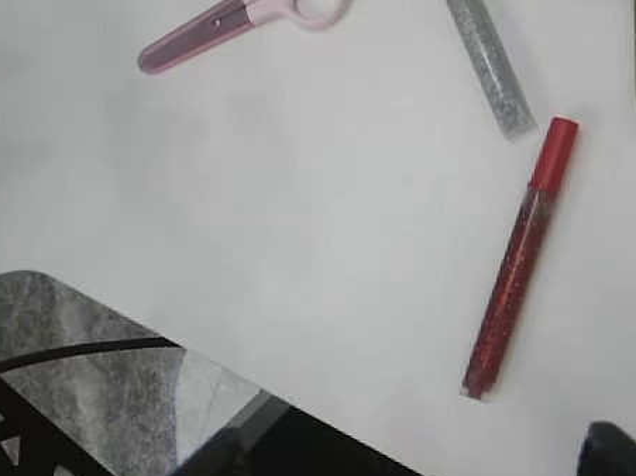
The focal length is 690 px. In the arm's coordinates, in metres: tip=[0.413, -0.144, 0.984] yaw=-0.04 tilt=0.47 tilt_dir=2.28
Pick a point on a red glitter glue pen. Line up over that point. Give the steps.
Red glitter glue pen: pixel (515, 261)
Going straight down, the gripper lands at: (547, 319)
Error right in the picture ≈ -0.013 m
Error up in the picture ≈ 0.026 m
Picture right, in the arm's axes = (cos(yaw), sin(yaw)) = (cos(-0.04), sin(-0.04)) = (0.999, -0.040)
Picture up, in the arm's axes = (-sin(yaw), cos(yaw)) = (0.040, 0.999)
Move = error right × picture right + error up × picture up = -0.013 × (0.999, -0.040) + 0.026 × (0.040, 0.999) = (-0.012, 0.026) m
Target = tip + move = (0.413, -0.144) + (-0.012, 0.026) = (0.401, -0.118) m
Length of the move = √((-0.012)² + 0.026²) = 0.029 m
Lined up already (within 0.02 m)? 0.029 ≥ 0.02, so no
